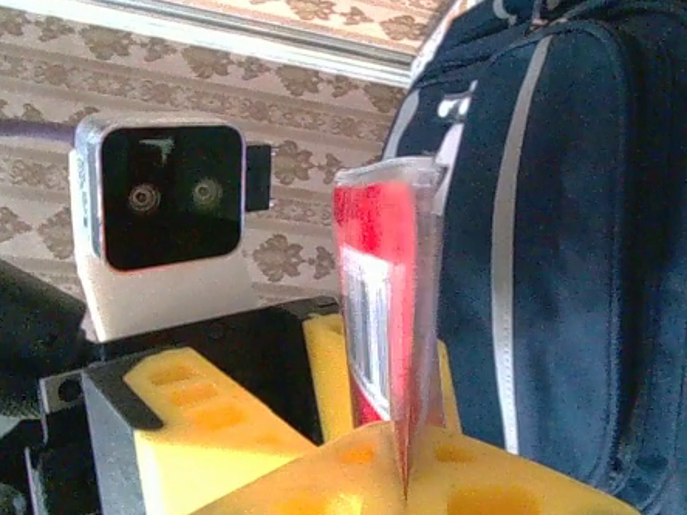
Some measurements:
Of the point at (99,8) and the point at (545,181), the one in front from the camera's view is the point at (545,181).
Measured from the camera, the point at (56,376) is 0.171 metres away.
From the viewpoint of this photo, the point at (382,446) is 0.083 metres away.
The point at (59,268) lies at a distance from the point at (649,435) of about 0.733 metres.
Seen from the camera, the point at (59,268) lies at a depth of 0.793 metres.
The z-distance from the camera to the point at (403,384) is 0.084 metres.
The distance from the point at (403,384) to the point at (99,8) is 0.894 metres.
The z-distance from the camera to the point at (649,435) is 0.245 metres.
